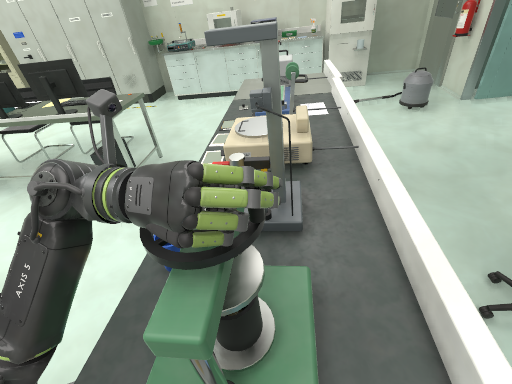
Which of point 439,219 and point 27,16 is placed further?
point 27,16

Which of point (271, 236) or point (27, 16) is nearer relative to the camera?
point (271, 236)

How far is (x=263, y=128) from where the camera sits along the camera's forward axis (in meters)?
1.14

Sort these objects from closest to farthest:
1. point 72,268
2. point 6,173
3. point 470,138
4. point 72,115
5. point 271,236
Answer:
point 72,268 < point 271,236 < point 72,115 < point 470,138 < point 6,173

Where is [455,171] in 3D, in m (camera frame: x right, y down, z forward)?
(1.783, -0.183, 2.364)

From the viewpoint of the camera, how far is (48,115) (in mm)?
2501

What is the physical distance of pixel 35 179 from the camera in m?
0.28

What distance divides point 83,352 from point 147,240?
160.7cm

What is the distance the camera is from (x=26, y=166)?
11.347 ft

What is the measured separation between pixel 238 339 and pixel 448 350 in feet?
1.22

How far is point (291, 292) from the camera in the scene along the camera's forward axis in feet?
1.75

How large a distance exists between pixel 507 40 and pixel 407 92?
3.910ft

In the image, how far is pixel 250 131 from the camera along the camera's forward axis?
1128 mm

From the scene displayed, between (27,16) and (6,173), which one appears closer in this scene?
(6,173)

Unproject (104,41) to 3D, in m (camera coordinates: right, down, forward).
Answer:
(-2.695, -2.678, 4.705)

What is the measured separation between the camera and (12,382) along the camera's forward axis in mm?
298

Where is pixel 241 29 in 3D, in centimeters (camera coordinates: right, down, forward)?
(-3.1, -35.0, 57.0)

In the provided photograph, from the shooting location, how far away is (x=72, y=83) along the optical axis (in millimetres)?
2319

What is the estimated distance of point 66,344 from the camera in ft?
4.81

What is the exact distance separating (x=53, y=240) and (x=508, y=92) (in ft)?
16.58

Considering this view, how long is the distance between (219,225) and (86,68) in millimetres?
6226

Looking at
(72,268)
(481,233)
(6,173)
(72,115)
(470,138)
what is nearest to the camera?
(72,268)

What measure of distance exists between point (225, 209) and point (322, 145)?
1.04 metres
